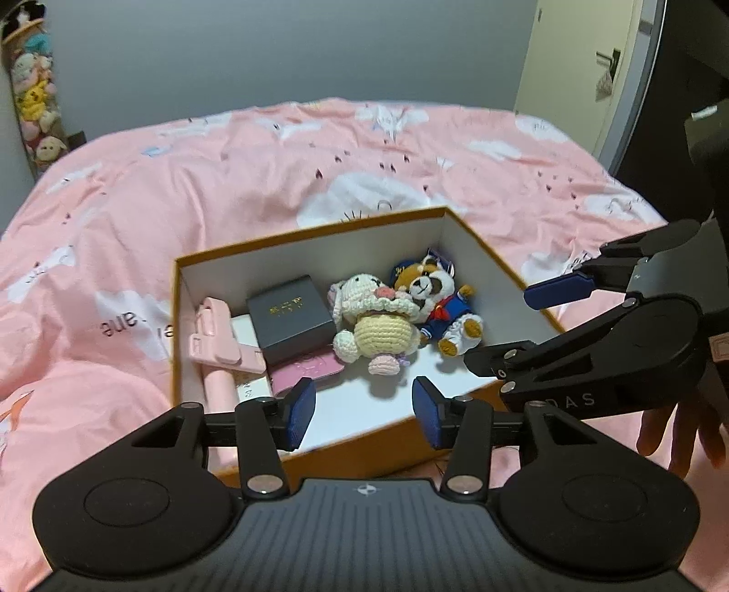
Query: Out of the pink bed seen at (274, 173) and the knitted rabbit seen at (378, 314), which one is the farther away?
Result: The pink bed.
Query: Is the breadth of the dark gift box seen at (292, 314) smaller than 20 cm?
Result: Yes.
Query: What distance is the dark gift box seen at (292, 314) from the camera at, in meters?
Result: 0.323 m.
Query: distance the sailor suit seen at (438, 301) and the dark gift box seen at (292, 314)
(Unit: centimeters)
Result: 15.2 cm.
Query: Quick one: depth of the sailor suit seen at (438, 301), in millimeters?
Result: 357 mm.
